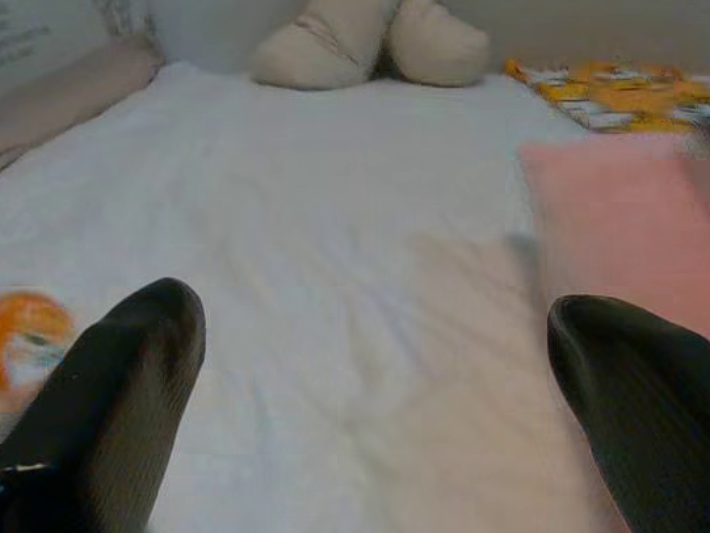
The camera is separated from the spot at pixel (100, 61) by 36.9 inches.
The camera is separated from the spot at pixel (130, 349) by 2.8 inches.
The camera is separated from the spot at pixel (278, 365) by 13.9 inches.
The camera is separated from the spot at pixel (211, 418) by 12.3 inches.
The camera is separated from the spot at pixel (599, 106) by 35.4 inches.
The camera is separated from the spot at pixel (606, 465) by 3.4 inches.
